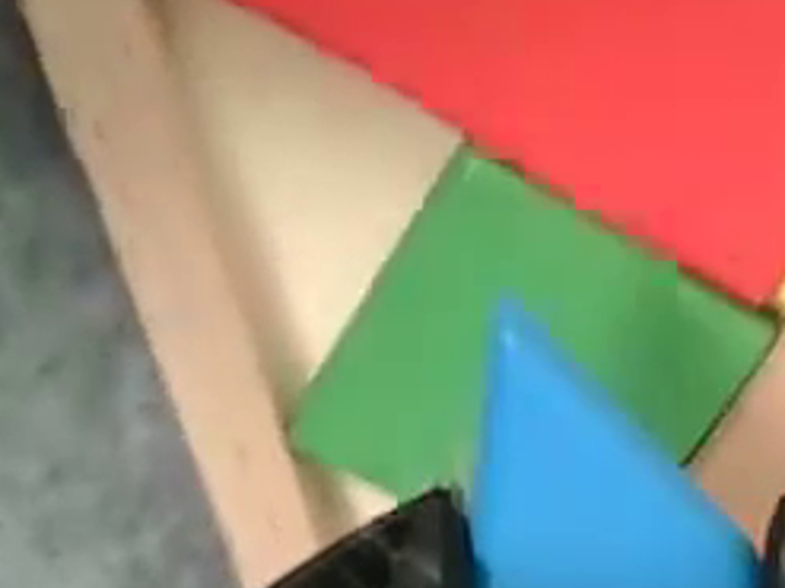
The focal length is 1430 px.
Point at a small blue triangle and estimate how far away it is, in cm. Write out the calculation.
Position in the image: (614, 567)
Endpoints: (477, 554), (755, 584)
Apparent span = √((755 − 477)² + (584 − 554)²) = 280 px
Physical span ≈ 2.3 cm
Depth = focal length × physical span ÷ apparent span = 1430 × 2.3 ÷ 280 = 11.7 cm
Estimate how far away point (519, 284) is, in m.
0.133
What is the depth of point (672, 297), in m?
0.134
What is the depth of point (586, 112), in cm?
12.7
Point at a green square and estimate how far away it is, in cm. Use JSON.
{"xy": [389, 414], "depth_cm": 13.8}
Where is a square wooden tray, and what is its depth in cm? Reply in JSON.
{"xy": [135, 42], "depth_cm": 12.4}
